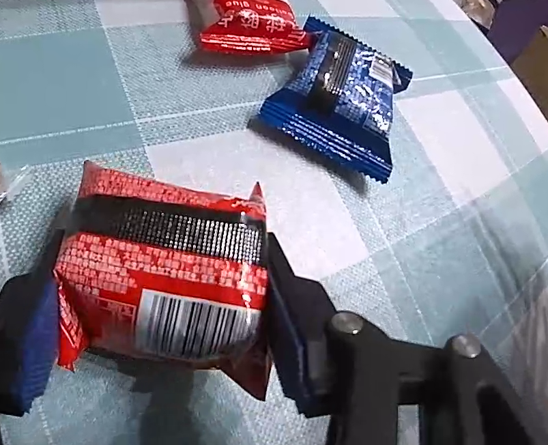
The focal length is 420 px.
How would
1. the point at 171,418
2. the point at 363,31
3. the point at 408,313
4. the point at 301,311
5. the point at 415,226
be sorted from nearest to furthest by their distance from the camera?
the point at 301,311, the point at 171,418, the point at 408,313, the point at 415,226, the point at 363,31

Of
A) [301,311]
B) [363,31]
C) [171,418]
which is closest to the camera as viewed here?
[301,311]

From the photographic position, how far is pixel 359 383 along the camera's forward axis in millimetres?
75

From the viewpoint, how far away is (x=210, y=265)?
10.3 centimetres

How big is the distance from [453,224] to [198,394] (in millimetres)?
155

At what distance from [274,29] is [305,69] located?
0.028 m

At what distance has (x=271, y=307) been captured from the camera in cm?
10.4

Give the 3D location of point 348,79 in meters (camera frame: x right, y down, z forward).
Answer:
(0.037, -0.064, 0.187)

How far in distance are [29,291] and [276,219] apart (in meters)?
0.105

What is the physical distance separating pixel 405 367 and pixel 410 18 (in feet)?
0.994

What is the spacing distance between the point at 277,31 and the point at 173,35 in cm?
5.4

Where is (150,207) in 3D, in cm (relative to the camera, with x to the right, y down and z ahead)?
(-3.2, -0.4, 10.7)

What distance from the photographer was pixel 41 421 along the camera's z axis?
4.20 inches

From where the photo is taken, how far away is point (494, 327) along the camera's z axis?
0.198m

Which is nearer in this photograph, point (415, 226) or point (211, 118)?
point (211, 118)

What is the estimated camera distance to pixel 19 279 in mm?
88

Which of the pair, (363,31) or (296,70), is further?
(363,31)

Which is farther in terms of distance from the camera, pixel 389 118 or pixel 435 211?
pixel 435 211

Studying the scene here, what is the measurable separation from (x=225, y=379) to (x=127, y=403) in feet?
0.110

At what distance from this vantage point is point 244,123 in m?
0.186

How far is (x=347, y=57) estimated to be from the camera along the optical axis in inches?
7.61

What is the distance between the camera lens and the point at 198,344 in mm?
101

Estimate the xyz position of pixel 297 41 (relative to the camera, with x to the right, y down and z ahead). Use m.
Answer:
(0.015, -0.091, 0.201)
